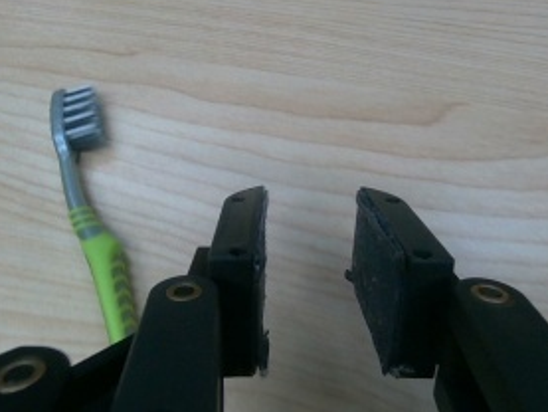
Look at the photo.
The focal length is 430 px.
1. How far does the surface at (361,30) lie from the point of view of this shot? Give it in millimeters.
184
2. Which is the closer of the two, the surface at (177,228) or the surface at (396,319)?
surface at (396,319)
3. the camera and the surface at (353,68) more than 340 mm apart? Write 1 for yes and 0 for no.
0
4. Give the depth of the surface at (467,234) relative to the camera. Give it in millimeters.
141
